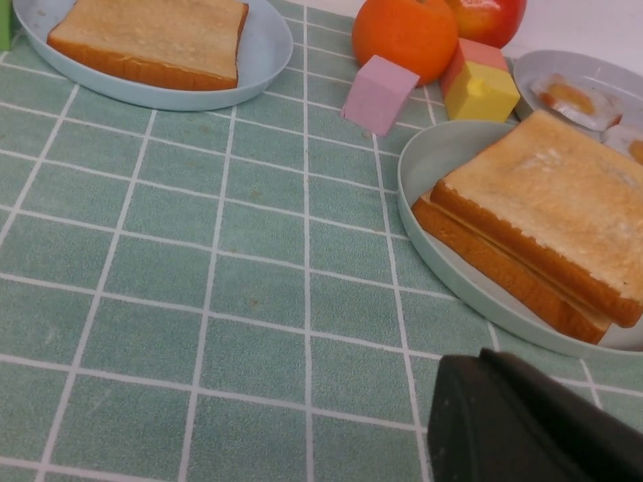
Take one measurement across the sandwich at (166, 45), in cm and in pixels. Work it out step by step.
True size ≈ 12.2 cm
Edges: (49, 45), (238, 45)
Size in pixels = 238 - 49 = 189 px
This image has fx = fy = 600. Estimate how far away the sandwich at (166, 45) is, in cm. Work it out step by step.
Depth = focal length * true size / size in pixels = 600 * 12.2 / 189 = 38.7 cm
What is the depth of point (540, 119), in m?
0.379
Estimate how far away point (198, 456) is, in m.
0.233
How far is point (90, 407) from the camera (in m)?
0.237
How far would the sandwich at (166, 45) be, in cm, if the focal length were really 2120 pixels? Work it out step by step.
Depth = focal length * true size / size in pixels = 2120 * 12.2 / 189 = 136.8 cm
